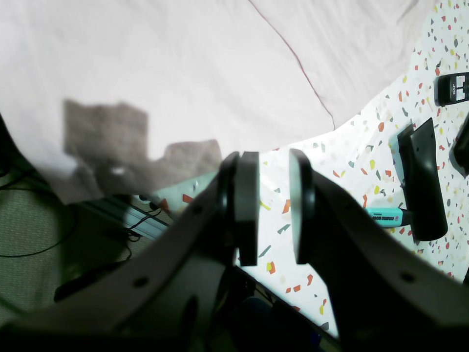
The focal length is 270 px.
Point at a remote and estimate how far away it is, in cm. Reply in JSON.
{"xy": [463, 85], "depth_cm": 41.7}
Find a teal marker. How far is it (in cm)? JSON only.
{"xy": [386, 215], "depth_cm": 34.9}
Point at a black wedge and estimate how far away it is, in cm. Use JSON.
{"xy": [422, 181], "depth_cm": 37.7}
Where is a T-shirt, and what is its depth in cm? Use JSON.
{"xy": [178, 73], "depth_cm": 20.0}
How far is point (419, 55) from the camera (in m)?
0.38
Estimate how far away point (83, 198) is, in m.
0.18
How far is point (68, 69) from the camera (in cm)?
16.5
